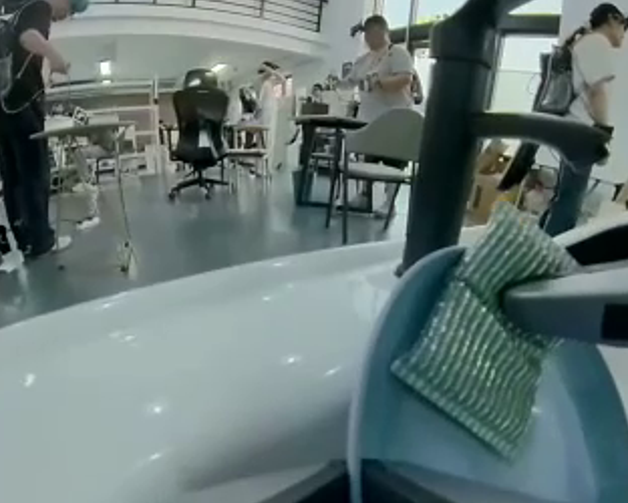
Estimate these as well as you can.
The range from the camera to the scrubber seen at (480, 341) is 5.4 in.
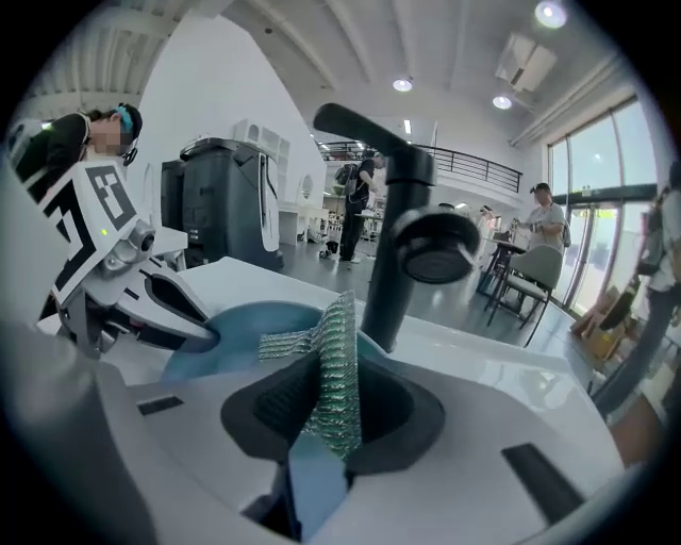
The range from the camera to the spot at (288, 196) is 108.2 in.
